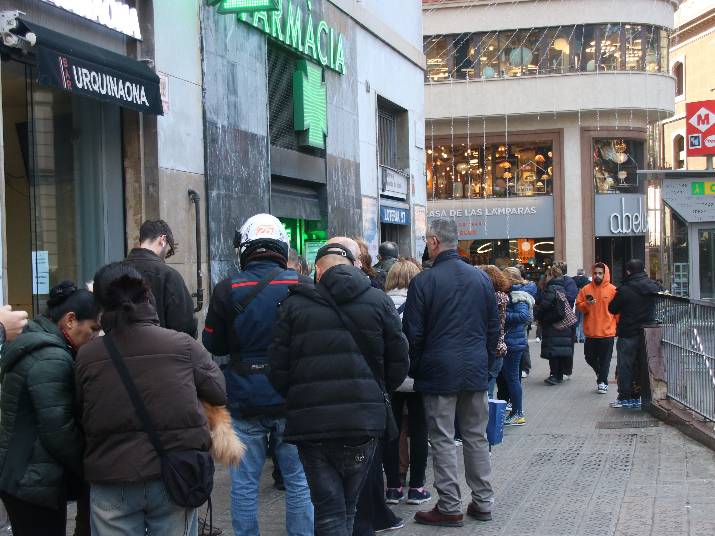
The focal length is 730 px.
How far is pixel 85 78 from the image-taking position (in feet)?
20.7

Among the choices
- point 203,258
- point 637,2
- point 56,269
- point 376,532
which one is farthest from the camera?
point 637,2

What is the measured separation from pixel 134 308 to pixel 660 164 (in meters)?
45.8

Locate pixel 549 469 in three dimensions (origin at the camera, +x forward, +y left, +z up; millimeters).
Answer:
(6516, -1707, -1789)

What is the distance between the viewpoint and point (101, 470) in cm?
289

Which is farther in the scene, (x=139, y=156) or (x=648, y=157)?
(x=648, y=157)

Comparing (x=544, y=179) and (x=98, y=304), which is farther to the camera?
(x=544, y=179)

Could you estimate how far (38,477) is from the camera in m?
3.06

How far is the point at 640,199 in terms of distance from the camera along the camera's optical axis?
1131 inches

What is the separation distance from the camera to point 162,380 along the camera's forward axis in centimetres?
291

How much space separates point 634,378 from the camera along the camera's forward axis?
9063mm

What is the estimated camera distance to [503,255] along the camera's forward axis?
29247 millimetres

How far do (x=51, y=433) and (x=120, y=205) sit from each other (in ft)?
16.1

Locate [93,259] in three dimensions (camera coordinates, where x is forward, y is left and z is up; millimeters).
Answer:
(7437, 2692, 89)

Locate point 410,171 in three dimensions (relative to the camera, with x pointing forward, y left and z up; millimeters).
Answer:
(15498, -1125, 2048)

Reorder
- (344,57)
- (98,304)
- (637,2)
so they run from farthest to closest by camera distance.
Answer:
(637,2) > (344,57) > (98,304)

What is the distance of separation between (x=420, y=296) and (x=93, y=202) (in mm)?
3994

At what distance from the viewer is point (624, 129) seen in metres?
28.5

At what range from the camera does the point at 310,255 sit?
11262 millimetres

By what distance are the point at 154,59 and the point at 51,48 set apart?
172 cm

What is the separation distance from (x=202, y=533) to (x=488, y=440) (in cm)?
241

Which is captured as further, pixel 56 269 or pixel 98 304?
pixel 56 269

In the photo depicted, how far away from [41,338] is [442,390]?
277 centimetres
